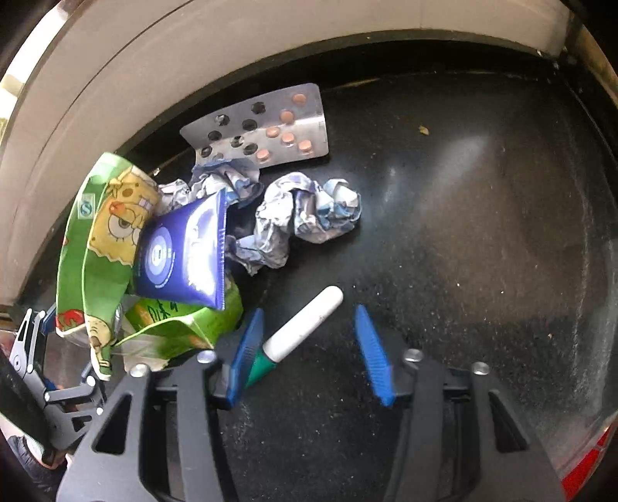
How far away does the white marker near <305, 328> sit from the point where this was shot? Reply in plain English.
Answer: The depth at the white marker near <305, 328> is 0.120 m.
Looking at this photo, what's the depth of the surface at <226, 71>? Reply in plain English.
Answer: From the viewpoint of this photo, the surface at <226, 71> is 0.131 m away.
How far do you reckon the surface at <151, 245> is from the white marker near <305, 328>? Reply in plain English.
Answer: In the real scene, the surface at <151, 245> and the white marker near <305, 328> are separated by 0.098 m, point to point.
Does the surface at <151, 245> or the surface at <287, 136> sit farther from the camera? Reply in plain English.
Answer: For the surface at <151, 245> versus the surface at <287, 136>, the deeper object is the surface at <287, 136>.
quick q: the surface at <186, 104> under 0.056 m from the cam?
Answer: no
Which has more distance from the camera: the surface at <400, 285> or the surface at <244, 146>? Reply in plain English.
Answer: From the camera's viewpoint, the farther of the surface at <244, 146> and the surface at <400, 285> is the surface at <244, 146>.
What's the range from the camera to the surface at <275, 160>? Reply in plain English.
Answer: Looking through the camera, the surface at <275, 160> is about 0.153 m away.
